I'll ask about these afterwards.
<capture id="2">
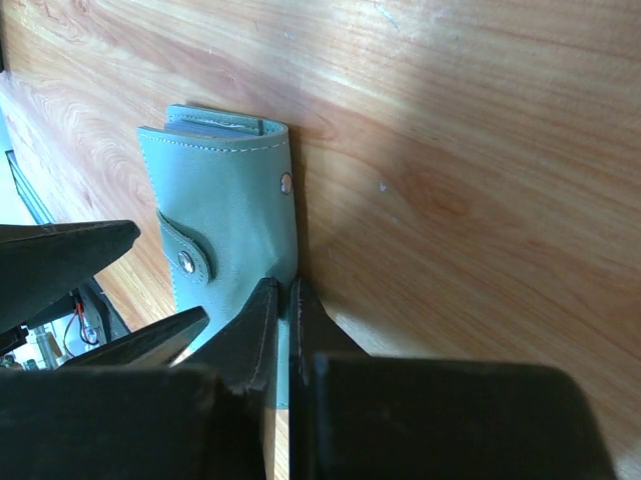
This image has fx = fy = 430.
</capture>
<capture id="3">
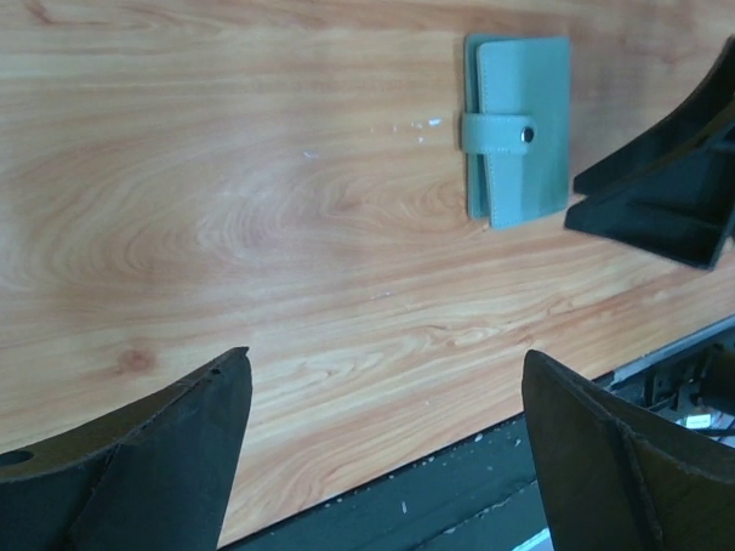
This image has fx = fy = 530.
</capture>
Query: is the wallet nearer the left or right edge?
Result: Right
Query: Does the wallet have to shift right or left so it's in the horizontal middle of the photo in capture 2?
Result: Right
